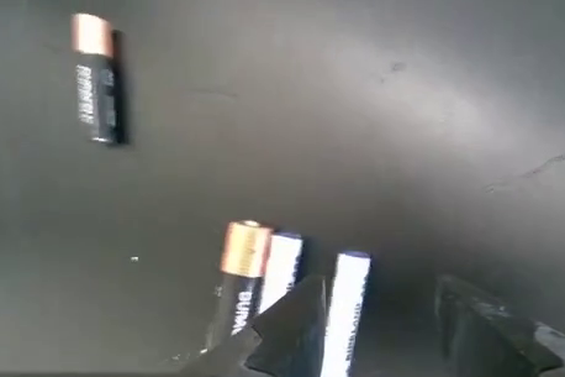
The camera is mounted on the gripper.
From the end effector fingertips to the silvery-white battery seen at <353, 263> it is 1.7 centimetres.
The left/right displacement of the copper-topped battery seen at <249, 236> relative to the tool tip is 3.7 centimetres left.
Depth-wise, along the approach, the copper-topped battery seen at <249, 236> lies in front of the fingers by 1.6 centimetres.
